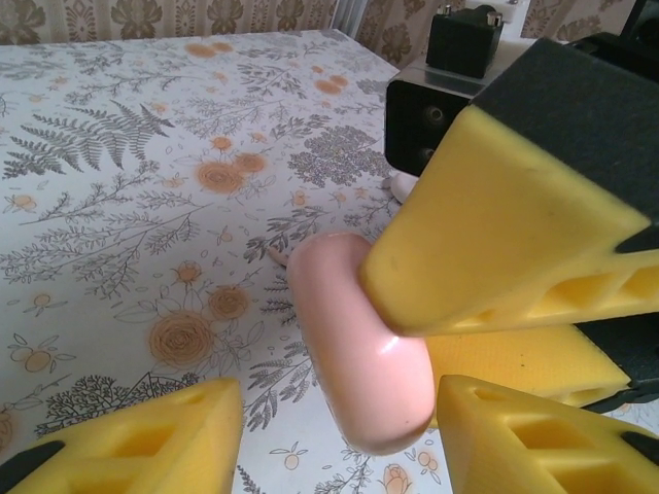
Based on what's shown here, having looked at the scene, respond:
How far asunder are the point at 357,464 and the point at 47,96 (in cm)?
42.7

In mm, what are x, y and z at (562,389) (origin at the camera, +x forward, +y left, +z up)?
(99, -57, -35)

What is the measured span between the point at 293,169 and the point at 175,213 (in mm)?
140

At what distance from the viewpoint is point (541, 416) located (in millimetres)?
68

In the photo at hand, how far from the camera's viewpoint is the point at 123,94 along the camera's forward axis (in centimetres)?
42.4

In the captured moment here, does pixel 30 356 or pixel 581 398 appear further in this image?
pixel 30 356

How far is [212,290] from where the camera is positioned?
0.967 feet

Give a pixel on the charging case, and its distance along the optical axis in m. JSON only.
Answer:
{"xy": [355, 340], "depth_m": 0.071}

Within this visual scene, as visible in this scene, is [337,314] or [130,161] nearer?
[337,314]

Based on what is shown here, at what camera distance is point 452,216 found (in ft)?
0.218

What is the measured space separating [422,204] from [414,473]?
23.5 cm

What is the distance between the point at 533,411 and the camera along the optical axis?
70 mm

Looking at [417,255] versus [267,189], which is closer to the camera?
[417,255]

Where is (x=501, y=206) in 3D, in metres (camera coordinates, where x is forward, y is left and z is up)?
(0.061, -0.026, 0.006)

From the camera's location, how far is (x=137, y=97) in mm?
428

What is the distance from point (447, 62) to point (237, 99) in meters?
0.396

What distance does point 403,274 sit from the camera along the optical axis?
0.230ft

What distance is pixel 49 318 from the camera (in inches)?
9.64
